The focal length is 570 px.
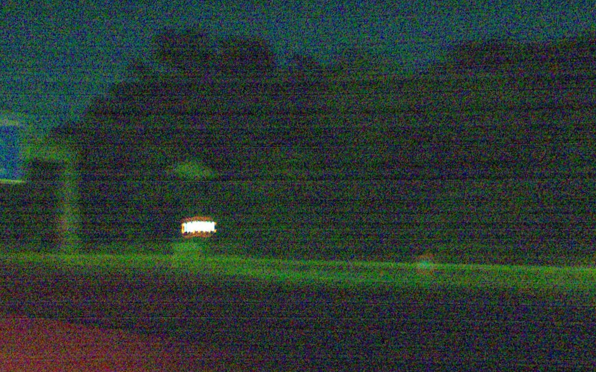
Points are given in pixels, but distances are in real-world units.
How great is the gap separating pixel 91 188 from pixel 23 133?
11.8 m

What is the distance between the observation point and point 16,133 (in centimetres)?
3350

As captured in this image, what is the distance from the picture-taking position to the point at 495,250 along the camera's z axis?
2446cm

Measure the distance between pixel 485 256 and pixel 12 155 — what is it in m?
27.0

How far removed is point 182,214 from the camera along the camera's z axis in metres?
35.6

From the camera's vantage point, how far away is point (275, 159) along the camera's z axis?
3179 cm

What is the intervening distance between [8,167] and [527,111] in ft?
94.5

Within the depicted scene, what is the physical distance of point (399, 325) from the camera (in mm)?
3004

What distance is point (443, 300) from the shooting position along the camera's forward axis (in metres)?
3.20

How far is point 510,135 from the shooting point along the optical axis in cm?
2898

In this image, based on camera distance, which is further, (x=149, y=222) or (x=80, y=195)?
(x=80, y=195)

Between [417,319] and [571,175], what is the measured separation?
2255 centimetres

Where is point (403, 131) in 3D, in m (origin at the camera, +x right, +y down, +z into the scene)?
(5.33, -2.75, 31.58)

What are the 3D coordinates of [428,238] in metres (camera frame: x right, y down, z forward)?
(5.68, 2.35, 26.73)

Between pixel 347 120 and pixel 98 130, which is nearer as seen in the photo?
pixel 347 120

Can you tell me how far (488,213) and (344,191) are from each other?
7536 millimetres

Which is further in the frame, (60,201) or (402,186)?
(60,201)

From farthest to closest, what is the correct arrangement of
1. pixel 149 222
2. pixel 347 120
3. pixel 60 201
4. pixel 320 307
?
pixel 60 201 → pixel 149 222 → pixel 347 120 → pixel 320 307

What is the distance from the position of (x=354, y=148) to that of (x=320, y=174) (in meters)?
6.37

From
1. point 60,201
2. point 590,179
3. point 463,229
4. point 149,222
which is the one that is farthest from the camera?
point 60,201

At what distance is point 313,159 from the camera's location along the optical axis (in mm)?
28615

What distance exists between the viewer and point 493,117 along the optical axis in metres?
33.3

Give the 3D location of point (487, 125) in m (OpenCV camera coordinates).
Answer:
(8.76, -2.72, 29.32)
